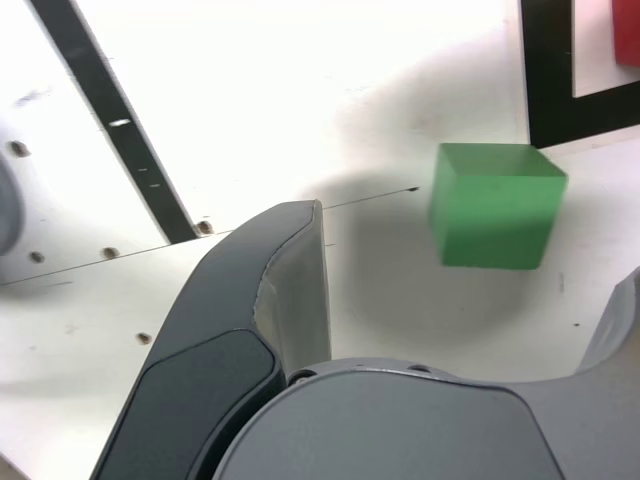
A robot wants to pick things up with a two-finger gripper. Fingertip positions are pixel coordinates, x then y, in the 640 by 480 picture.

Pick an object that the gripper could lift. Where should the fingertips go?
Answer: [[381, 190], [586, 189]]

